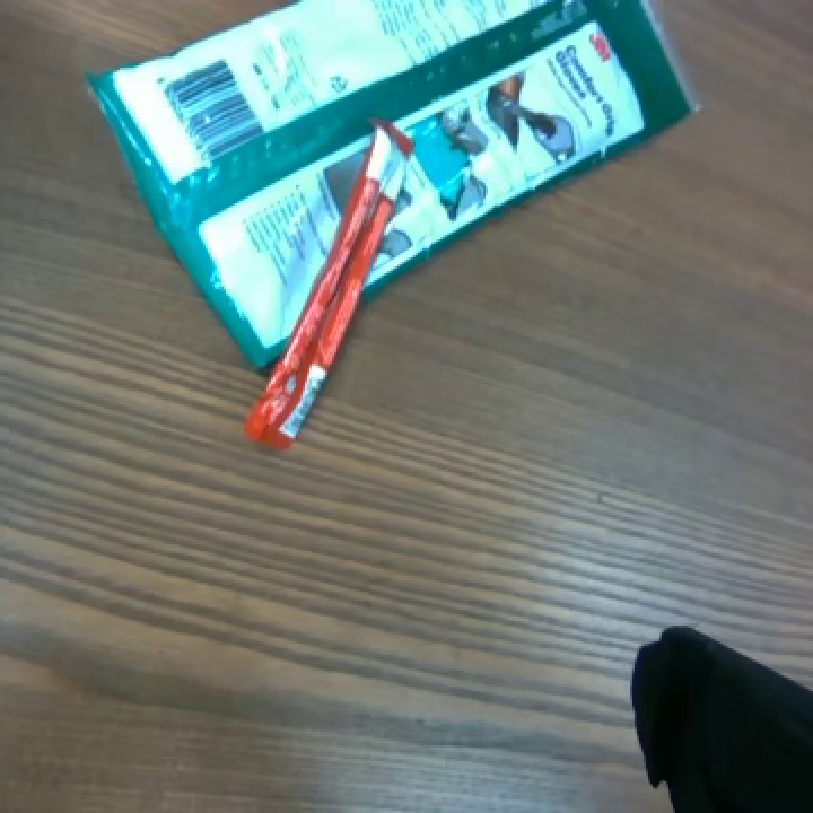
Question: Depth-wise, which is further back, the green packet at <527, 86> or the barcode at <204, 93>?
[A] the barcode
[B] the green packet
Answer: B

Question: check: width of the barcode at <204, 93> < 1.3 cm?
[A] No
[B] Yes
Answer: A

